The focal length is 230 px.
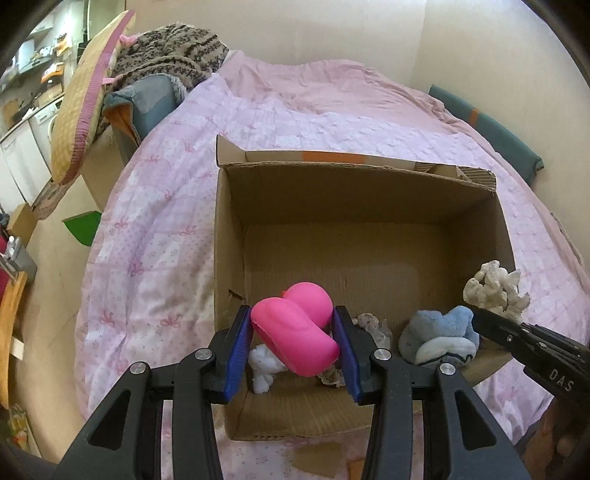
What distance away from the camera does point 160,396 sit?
0.06 meters

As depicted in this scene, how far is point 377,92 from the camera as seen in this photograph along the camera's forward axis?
3.112 feet

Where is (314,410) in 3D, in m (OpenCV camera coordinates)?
(0.017, 0.123, 0.143)

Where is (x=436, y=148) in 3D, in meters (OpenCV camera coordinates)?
(0.503, -0.356, 0.616)

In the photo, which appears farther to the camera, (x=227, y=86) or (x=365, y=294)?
(x=227, y=86)

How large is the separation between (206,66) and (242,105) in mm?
209

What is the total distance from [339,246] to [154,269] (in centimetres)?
22.8

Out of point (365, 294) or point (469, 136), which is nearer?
point (365, 294)

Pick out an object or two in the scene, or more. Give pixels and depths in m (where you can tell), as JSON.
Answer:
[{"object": "large cushion", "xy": [81, 111]}, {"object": "open cardboard box", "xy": [229, 236]}, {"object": "pink bedspread", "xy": [162, 207], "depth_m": 0.302}, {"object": "patterned blanket", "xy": [170, 63]}, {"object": "greyish cloth", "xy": [371, 325], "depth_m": 0.214}, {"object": "pink soft toy", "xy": [295, 329], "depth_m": 0.094}]

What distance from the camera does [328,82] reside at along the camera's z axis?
1.02 metres

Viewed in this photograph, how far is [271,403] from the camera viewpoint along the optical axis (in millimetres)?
163

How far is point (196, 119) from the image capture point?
1.376 feet

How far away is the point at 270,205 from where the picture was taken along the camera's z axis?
20.3cm

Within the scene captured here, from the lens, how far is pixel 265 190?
0.18 meters

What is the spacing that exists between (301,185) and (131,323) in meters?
0.24

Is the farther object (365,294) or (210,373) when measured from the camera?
(365,294)

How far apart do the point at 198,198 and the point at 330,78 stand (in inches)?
48.31

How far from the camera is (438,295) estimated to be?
238 millimetres
